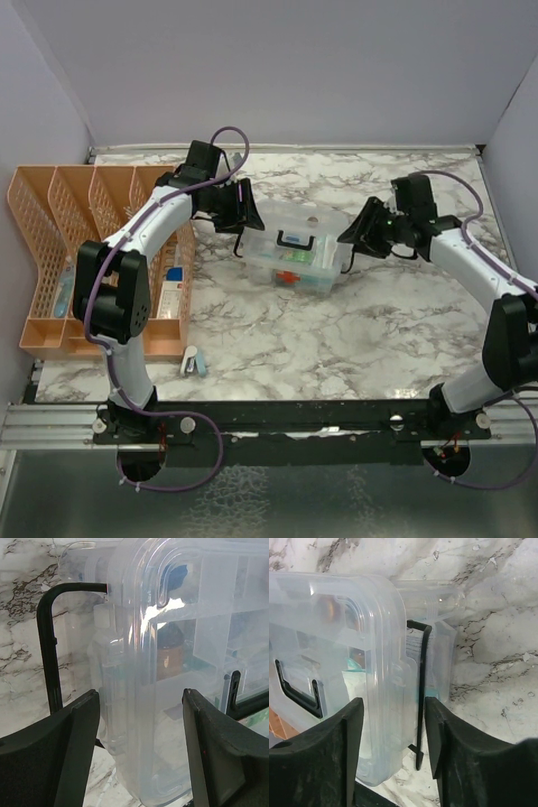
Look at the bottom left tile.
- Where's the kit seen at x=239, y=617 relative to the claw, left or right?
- Right
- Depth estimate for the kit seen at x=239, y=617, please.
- 15.1 cm
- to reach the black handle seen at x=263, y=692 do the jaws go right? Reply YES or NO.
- YES
